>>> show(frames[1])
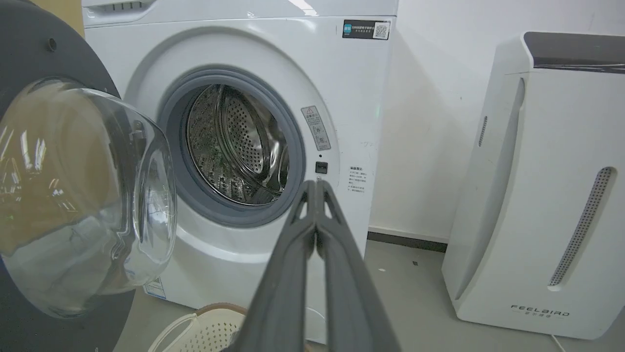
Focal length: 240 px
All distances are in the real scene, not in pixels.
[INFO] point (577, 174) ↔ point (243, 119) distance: 0.912m.
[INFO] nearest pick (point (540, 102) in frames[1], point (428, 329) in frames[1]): Point (540, 102) in frames[1].
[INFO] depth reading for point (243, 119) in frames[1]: 0.877m.
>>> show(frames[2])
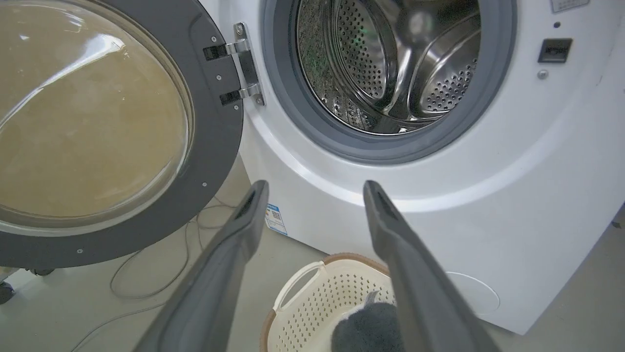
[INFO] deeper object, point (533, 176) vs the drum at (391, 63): The drum at (391, 63).
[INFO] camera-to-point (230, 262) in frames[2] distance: 0.074m.
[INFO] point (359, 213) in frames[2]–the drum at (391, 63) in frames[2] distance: 0.444m.
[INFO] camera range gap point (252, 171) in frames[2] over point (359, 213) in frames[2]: 0.137m.
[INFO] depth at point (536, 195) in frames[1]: 0.493m.
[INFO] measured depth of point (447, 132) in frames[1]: 0.824m.
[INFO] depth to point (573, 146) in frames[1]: 0.450m.
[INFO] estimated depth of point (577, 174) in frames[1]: 0.462m.
